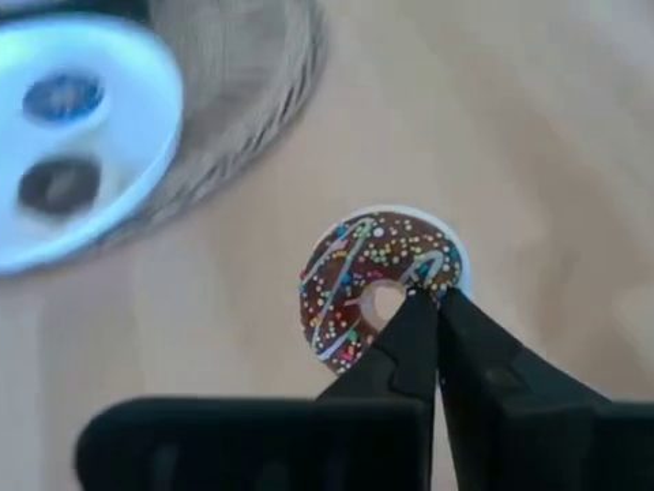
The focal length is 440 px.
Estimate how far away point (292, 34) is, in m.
0.35
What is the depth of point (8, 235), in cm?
24.0
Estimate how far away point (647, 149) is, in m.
0.29
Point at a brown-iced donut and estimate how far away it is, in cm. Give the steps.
Location: (386, 246)
Edges: (303, 324), (443, 225)
Size in pixels = sqrt((443 - 303)**2 + (324 - 225)**2) = 171 px
True size ~ 4.6 cm
Depth = focal length * true size / size in pixels = 440 * 4.6 / 171 = 11.8 cm
